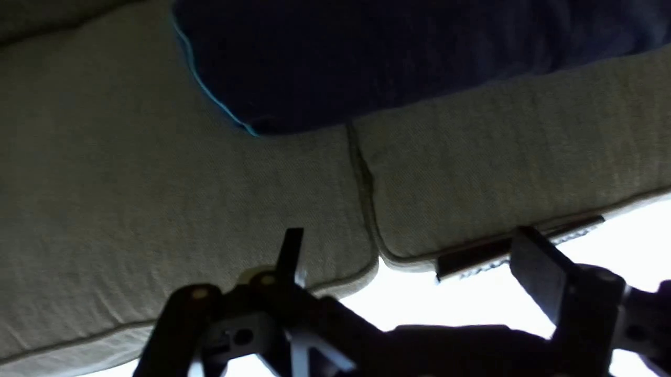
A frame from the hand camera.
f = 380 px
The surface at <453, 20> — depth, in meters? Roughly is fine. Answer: 0.32 meters
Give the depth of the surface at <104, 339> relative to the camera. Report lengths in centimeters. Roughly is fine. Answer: 48 centimeters
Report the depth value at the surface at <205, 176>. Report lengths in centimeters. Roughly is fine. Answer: 44 centimeters
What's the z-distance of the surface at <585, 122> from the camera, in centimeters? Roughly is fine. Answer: 41 centimeters
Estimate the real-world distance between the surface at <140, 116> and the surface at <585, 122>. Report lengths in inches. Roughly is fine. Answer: 20 inches
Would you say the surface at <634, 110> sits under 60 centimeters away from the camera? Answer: Yes
